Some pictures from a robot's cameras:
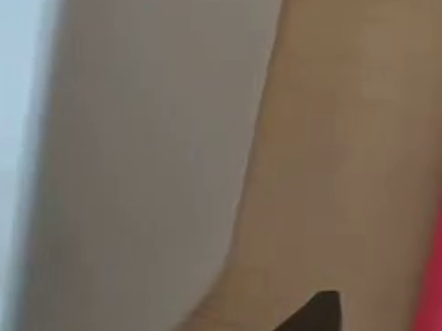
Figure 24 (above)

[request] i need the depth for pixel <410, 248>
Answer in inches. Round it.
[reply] 5 inches
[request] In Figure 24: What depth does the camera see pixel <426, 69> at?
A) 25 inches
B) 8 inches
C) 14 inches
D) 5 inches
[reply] D)
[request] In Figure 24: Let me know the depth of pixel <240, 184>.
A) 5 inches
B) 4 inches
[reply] A)
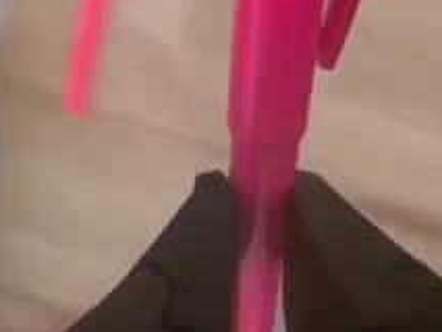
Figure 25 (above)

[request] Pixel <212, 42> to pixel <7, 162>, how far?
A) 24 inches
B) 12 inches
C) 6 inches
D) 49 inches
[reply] C)
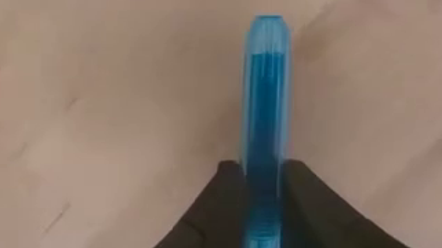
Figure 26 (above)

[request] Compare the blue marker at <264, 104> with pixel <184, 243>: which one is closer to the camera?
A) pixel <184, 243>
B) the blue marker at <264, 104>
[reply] A)
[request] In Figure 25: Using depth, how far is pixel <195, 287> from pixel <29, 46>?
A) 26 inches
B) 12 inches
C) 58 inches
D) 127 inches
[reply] B)
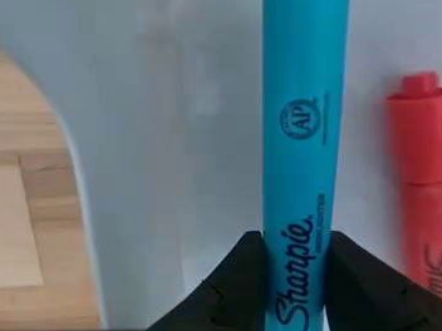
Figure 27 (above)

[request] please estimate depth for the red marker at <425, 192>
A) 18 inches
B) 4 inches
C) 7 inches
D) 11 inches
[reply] B)
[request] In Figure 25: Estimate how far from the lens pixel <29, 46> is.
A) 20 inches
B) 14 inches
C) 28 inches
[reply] B)
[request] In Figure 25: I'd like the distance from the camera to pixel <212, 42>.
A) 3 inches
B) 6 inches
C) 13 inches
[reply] C)
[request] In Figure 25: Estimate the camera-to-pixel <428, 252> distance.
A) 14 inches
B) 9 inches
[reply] A)
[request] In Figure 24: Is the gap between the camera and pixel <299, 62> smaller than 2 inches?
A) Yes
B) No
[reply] B)
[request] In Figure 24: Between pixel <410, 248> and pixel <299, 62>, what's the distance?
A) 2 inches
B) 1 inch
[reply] A)
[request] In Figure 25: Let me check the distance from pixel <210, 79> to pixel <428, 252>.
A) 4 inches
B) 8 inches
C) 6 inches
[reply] C)
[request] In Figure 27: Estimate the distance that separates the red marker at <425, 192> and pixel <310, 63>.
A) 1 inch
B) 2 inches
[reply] B)
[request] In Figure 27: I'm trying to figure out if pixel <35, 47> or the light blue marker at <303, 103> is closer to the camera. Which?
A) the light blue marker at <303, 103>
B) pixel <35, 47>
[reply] A)
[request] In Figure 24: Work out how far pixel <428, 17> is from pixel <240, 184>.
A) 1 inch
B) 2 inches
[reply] B)
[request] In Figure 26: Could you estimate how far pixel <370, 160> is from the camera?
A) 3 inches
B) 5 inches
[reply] B)
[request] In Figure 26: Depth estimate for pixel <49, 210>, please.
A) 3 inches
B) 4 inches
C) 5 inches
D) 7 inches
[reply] C)
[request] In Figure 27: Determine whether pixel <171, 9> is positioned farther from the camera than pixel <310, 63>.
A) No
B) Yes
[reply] B)
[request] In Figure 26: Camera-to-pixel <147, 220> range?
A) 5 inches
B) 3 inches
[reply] A)
